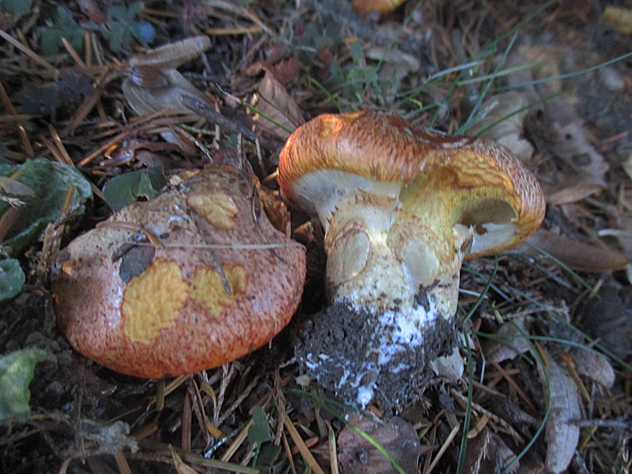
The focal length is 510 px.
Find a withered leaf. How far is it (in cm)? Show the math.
Location: (574, 253)
Opposite edges: (527, 240), (626, 264)
Size in pixels = sqrt((626 - 527)**2 + (264 - 240)**2) = 102 px
Physical size ~ 4.3 cm
Depth = focal length * physical size / size in pixels = 510 * 4.3 / 102 = 21.5 cm
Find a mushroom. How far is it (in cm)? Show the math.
Location: (398, 239)
Opposite edges: (363, 403), (421, 130)
Size in pixels = sqrt((421 - 363)**2 + (403 - 130)**2) = 279 px
Physical size ~ 8.2 cm
Depth = focal length * physical size / size in pixels = 510 * 8.2 / 279 = 15.0 cm
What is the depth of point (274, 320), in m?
0.132
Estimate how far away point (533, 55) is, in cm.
27.1
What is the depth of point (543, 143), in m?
0.246
